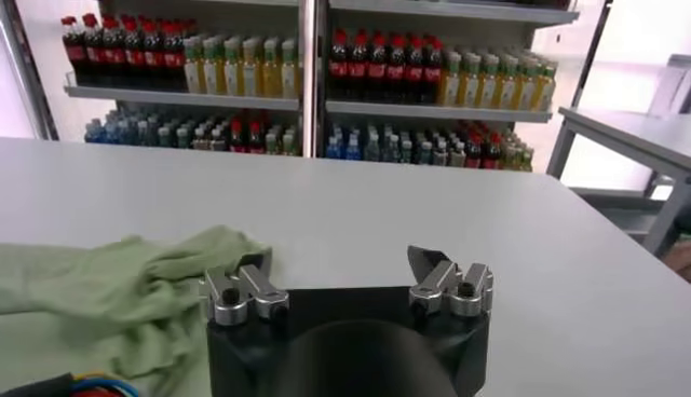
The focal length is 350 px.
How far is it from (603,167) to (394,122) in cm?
135.2

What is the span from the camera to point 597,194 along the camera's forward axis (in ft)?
6.939

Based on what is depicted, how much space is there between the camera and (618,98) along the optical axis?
6.099 feet

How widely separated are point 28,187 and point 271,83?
99.2 centimetres

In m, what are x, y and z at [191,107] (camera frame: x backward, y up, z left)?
(-1.591, 0.418, 0.712)

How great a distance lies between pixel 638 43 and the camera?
1.743 m

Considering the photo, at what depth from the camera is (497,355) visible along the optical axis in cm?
27.4

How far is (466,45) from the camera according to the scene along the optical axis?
1.554m

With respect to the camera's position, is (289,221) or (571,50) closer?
(289,221)

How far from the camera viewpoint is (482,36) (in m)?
1.544

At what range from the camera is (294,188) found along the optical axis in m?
0.513

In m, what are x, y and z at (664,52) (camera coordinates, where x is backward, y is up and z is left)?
(-1.764, 0.741, -1.584)

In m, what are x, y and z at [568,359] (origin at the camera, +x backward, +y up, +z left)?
(-0.272, -0.124, -0.170)

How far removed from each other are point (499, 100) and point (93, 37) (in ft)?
4.962

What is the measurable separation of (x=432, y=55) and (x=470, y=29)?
377 millimetres

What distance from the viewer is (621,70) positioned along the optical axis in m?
1.796

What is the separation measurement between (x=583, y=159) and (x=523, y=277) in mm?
2032

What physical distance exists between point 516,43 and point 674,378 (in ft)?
5.358

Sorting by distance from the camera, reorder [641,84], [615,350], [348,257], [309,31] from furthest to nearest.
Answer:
[641,84]
[309,31]
[348,257]
[615,350]

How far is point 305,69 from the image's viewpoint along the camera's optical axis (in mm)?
1236

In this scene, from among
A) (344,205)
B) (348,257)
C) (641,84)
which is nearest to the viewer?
(348,257)

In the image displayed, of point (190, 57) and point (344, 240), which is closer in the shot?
point (344, 240)

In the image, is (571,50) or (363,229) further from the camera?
(571,50)
